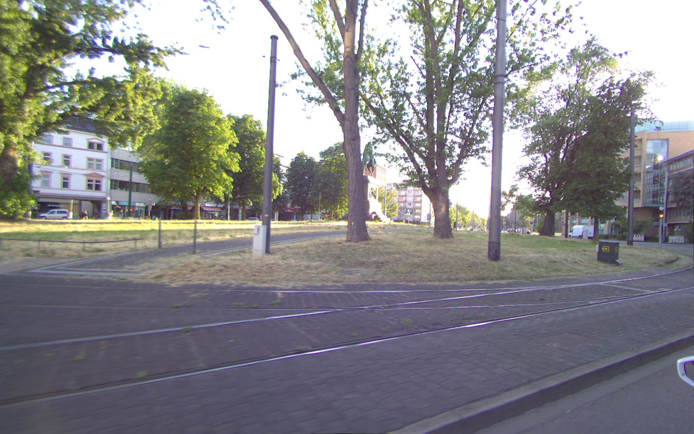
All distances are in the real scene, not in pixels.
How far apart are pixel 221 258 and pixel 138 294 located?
377 cm

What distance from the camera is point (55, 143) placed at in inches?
2475

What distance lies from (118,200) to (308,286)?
250 ft

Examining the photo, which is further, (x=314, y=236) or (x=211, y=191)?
(x=211, y=191)

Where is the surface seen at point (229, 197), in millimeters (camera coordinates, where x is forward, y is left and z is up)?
(48669, 16465, 2946)

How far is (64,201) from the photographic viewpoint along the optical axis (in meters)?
63.9

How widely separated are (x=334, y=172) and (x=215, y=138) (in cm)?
3426

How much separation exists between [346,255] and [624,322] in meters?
7.26

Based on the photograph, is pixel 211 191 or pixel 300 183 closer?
pixel 211 191

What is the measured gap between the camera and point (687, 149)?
7375 centimetres

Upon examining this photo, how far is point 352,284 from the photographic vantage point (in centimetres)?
869

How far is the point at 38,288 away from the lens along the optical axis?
714 cm

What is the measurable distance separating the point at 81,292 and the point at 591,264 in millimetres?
17593

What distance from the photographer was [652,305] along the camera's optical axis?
802cm

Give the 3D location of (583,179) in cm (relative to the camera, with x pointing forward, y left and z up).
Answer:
(3336, -2196, 363)

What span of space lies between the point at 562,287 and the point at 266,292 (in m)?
8.26

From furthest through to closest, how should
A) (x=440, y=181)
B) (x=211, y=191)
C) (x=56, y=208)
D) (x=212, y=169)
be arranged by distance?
(x=56, y=208), (x=211, y=191), (x=212, y=169), (x=440, y=181)

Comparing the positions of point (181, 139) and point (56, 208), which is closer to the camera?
point (181, 139)

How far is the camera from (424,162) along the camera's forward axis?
65.0 ft

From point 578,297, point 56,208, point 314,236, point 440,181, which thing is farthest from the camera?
point 56,208

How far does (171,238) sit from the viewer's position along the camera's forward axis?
15.5 m

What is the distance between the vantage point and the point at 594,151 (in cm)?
3376

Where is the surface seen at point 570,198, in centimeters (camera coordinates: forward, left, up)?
(3239, -2008, 186)
